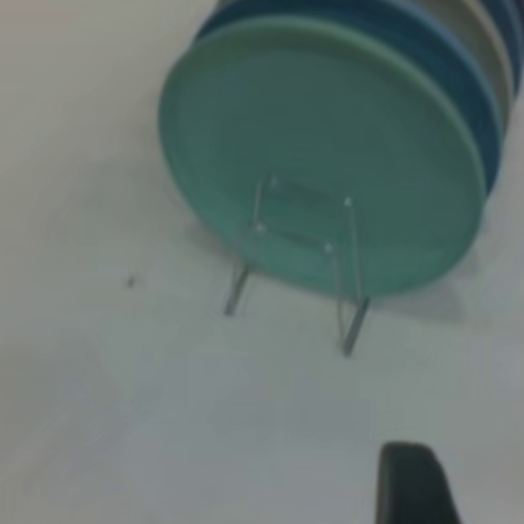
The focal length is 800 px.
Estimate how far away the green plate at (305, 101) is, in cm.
45.4
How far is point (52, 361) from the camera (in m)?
0.53
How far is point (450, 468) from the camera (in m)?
0.47
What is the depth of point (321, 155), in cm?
47.1
